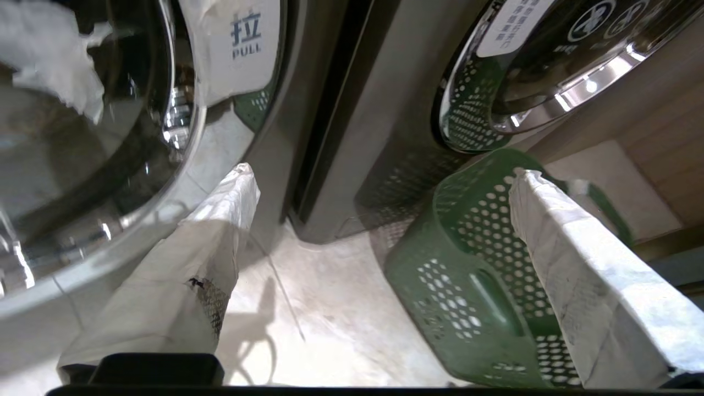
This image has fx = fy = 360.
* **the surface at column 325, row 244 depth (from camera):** 80.2 cm.
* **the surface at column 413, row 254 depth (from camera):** 61.7 cm.
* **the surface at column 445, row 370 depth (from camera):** 75.2 cm.
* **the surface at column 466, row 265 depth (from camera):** 48.9 cm.
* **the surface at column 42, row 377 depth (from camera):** 56.0 cm.
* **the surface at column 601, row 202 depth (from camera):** 53.3 cm.
